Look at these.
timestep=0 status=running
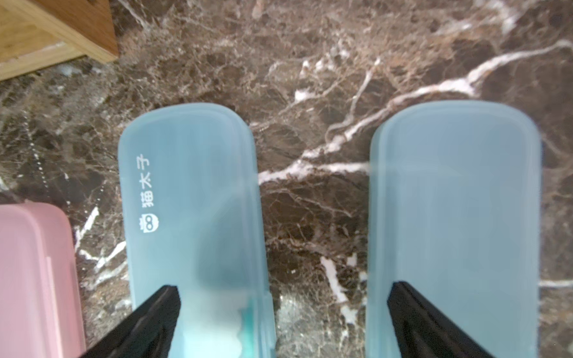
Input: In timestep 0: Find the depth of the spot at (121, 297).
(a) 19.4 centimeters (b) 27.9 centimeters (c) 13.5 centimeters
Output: c
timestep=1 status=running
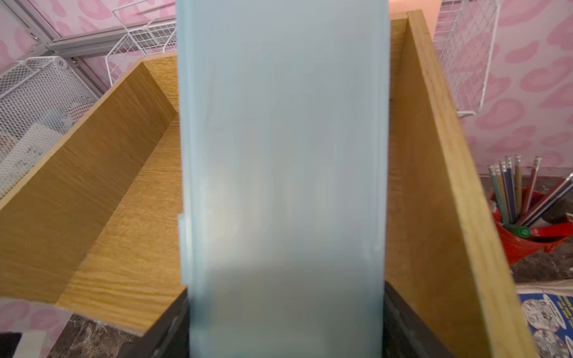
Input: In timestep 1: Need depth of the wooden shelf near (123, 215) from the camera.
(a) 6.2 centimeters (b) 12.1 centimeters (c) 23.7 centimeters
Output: c
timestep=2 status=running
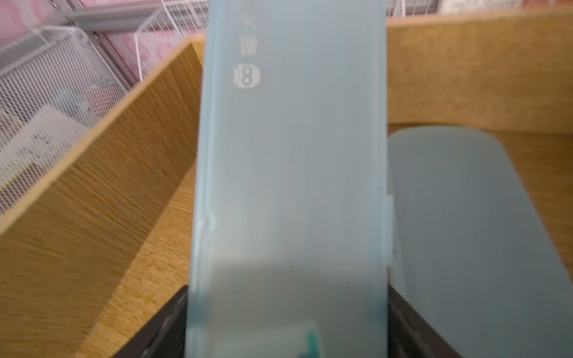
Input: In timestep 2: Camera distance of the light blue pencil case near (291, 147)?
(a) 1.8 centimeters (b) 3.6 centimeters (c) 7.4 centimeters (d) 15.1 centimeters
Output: c
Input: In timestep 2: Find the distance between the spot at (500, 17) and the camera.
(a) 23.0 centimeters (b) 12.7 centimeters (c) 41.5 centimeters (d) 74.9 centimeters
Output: b
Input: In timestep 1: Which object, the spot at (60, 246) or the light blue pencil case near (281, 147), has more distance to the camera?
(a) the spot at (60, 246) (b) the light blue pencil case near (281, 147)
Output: a
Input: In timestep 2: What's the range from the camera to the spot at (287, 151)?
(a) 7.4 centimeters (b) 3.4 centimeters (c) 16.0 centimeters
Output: a
